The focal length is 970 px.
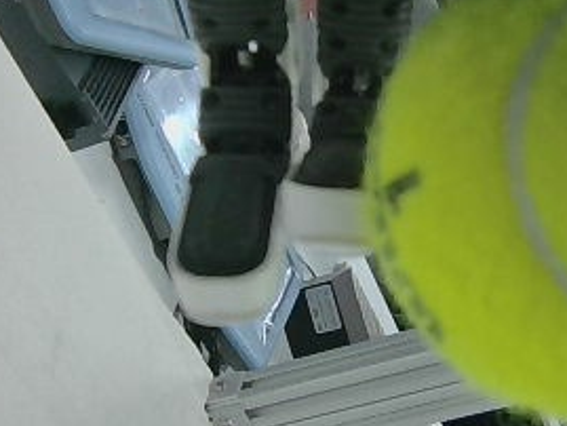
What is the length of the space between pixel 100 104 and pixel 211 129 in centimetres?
50.4

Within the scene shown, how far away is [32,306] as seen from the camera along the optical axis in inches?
20.81

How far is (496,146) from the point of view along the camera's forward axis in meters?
0.10

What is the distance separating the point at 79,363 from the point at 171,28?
0.29 m

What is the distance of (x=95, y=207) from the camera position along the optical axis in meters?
0.62

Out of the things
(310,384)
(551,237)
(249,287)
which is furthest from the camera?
(310,384)

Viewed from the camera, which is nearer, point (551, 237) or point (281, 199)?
point (551, 237)

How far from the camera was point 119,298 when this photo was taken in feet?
2.01

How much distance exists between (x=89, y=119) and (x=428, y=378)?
28.4cm

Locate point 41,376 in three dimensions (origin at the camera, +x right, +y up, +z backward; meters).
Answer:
(-0.124, -0.085, -0.517)

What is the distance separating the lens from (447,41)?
10.7 centimetres

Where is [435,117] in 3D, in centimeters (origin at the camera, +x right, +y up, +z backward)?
(1.7, 1.1, -10.7)

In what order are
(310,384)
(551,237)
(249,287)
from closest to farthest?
(551,237), (249,287), (310,384)

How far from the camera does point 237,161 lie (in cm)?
17.7

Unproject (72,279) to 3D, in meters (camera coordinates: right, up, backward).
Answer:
(-0.119, -0.038, -0.570)

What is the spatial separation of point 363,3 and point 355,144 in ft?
0.09

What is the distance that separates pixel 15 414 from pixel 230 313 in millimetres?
350

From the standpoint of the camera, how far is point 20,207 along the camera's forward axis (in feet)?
1.78

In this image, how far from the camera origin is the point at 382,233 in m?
0.12

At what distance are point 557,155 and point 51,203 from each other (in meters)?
0.50

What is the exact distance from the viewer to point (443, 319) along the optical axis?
112 mm

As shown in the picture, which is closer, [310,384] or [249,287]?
[249,287]
